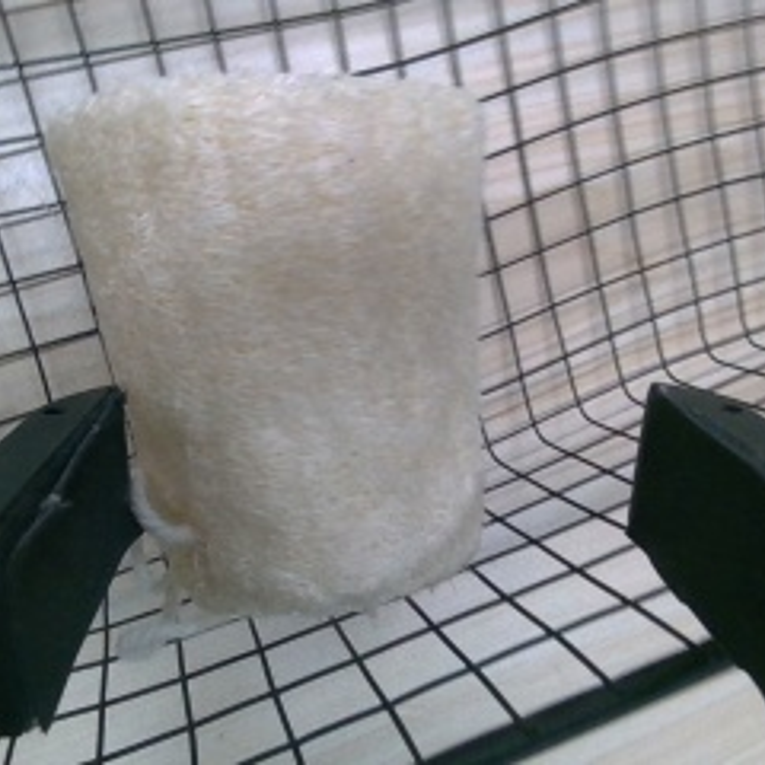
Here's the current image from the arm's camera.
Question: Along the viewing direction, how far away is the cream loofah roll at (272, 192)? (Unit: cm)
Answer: 7.3 centimetres, roughly.

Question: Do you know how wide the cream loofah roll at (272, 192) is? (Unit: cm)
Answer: Something like 4.5 centimetres.

